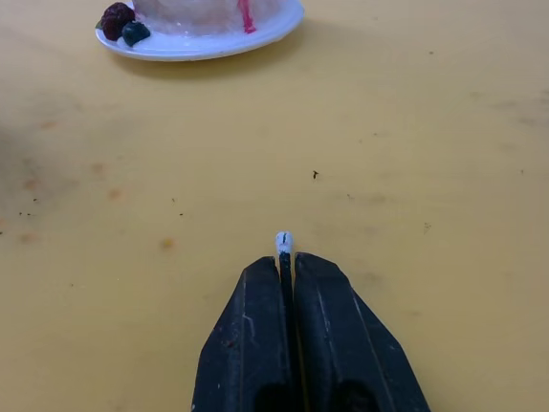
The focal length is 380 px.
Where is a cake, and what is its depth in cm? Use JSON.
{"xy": [164, 16], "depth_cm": 19.6}
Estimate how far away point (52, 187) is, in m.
0.14
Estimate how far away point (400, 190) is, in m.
0.13
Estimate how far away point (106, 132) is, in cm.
16.3
